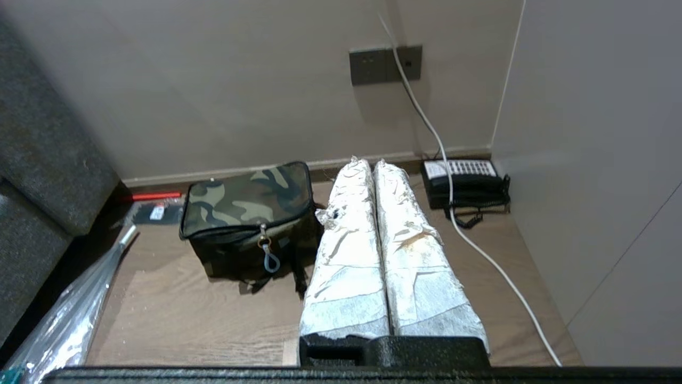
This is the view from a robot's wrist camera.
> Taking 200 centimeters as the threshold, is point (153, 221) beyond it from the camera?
no
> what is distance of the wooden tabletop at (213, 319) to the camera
approximately 80 centimeters
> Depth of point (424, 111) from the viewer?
approximately 94 centimeters
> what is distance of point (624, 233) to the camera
approximately 53 centimeters
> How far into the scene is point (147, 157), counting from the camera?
approximately 103 centimeters
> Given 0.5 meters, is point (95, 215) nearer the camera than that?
no
